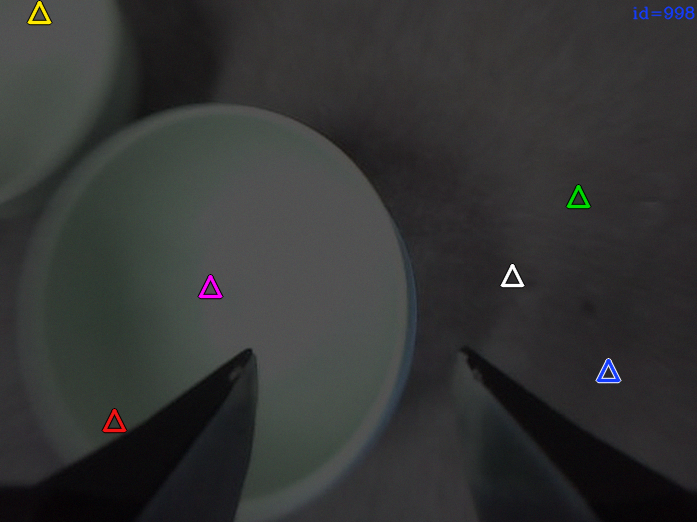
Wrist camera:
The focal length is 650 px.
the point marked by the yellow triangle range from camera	320 mm
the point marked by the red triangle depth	233 mm
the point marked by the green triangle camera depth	260 mm
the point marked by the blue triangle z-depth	245 mm
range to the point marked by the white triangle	261 mm
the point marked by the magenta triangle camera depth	272 mm
